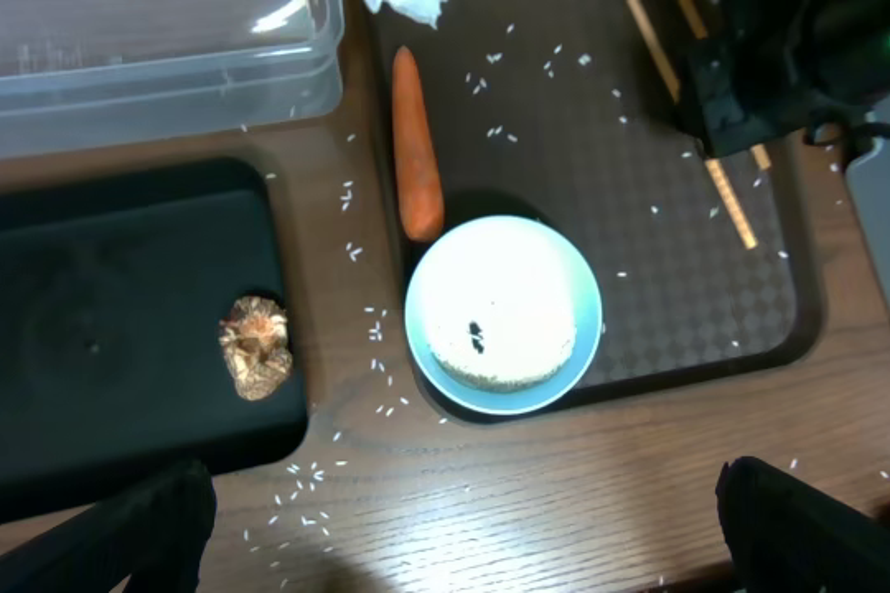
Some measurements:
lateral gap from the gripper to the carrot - 34 millimetres to the left.
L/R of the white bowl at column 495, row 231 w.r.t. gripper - Right.
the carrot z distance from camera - 348 millimetres.
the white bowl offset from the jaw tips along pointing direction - 245 millimetres.
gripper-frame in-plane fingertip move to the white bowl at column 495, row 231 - 17 millimetres to the right; 37 millimetres down.
